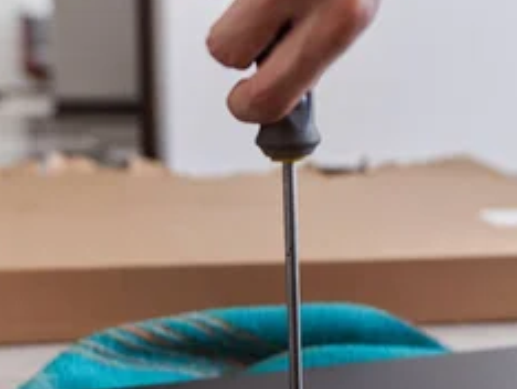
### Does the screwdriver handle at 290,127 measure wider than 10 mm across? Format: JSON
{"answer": true}

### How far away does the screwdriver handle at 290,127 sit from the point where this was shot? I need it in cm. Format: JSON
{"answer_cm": 42.2}

